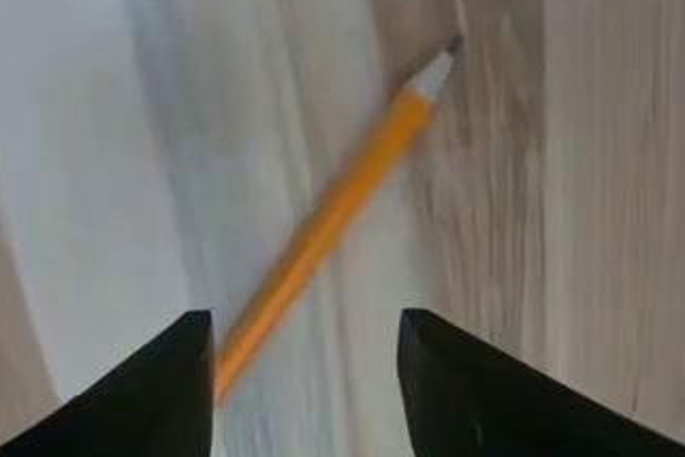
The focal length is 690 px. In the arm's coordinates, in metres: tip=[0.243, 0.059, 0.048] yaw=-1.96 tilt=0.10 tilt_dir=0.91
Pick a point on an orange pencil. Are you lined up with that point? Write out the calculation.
Orange pencil: pixel (370, 163)
Spot straight below the gripper: (317, 228)
Offset right in the image ~ 0.011 m
Offset up in the image ~ 0.015 m
Image right, in the arm's axes = (cos(yaw), sin(yaw)) = (cos(-1.96), sin(-1.96)) = (-0.379, -0.925)
Image up, in the arm's axes = (-sin(yaw), cos(yaw)) = (0.925, -0.379)
Move = offset right * image right + offset up * image up = 0.011 * (-0.379, -0.925) + 0.015 * (0.925, -0.379) = (0.010, -0.016) m
Target = tip + move = (0.243, 0.059) + (0.010, -0.016) = (0.253, 0.043) m
Distance to move = sqrt(0.010**2 + (-0.016)**2) = 0.019 m
Lined up (within 0.02 m)? 0.019 < 0.02, so yes
